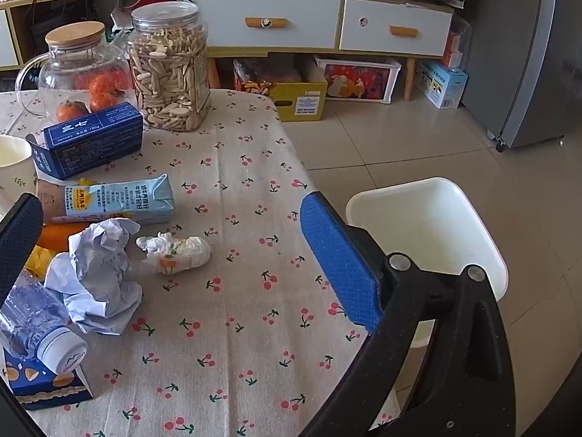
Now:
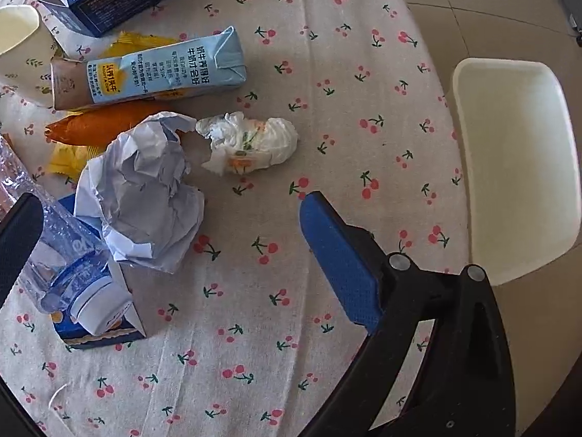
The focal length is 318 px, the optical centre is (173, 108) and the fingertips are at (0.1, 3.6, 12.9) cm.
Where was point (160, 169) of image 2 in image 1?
[114, 255]
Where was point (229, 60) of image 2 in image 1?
[162, 195]
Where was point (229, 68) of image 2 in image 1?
[162, 199]
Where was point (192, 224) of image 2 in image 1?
[134, 301]
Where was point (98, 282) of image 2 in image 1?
[61, 329]
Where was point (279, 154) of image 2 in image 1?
[197, 258]
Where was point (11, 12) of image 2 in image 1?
[5, 140]
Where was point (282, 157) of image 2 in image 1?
[199, 261]
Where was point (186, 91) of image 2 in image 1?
[132, 215]
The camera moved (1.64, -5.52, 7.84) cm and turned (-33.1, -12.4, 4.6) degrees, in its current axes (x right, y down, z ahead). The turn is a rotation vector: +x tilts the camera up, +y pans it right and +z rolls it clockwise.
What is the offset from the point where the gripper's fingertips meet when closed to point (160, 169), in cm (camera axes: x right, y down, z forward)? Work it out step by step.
Same point in image 1: (114, 255)
Lens distortion: too large to triangulate
Depth by eye ~ 14.1 cm
Right of the camera = (x - centre x) * depth / focal length = (160 - 173) * 14.1 / 318 = -0.6 cm
Down from the camera = (y - centre y) * depth / focal length = (169 - 108) * 14.1 / 318 = 2.7 cm
From the fingertips = (right, down, depth) - fingertips = (-0.6, 2.7, 14.1) - (0.1, 3.6, 12.9) = (-0.7, -0.9, 1.2) cm
Would the fingertips close on that exact spot? maybe
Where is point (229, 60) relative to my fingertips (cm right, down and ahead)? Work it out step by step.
Same point in image 1: (162, 195)
Lens distortion: small
Corrected for the turn = (162, 195) rotated by (33.1, 12.4, -4.6) degrees = (233, 3)
Disparity in y = 3 - 60 = -57 px
Pixels from centre = 3 - 108 = -105 px
Depth = (focal length * move down - pixels from centre * move ahead) / disparity = (318 * (-5.52) - (-105) * 7.84) / (-57) = (-1755.36 - (-823.2)) / (-57) = -932.16 / (-57) = 16.4 cm
Right of the camera = (x - centre x) * depth / focal length = (229 - 173) * 16.4 / 318 = 2.9 cm
Down from the camera = (y - centre y) * depth / focal length = (60 - 108) * 16.4 / 318 = -2.5 cm
From the fingertips = (right, down, depth) - fingertips = (2.9, -2.5, 16.4) - (0.1, 3.6, 12.9) = (2.8, -6.1, 3.5) cm
Would the fingertips close on that exact spot? no
